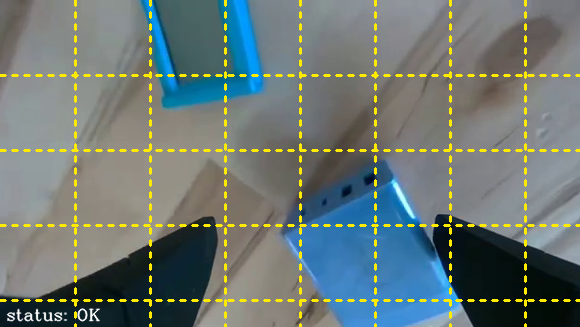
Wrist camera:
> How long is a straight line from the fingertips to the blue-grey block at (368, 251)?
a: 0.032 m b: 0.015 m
b
